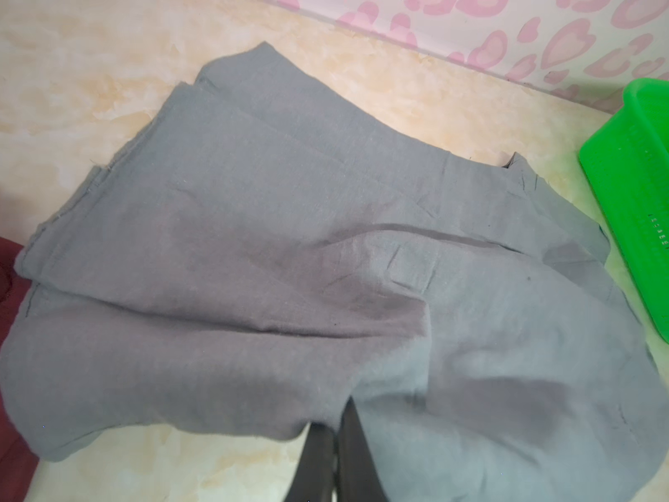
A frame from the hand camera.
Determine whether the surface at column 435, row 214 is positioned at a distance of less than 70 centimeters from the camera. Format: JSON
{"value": true}
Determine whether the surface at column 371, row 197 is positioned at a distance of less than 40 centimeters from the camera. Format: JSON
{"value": true}
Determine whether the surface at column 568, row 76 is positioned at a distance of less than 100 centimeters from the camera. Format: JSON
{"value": true}
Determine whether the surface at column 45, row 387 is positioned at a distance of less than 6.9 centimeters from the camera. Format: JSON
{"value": false}
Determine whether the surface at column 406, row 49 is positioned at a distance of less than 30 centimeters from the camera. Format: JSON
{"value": false}
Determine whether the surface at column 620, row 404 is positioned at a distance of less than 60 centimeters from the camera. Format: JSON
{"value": true}
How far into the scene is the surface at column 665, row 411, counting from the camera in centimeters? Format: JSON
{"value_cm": 31.0}
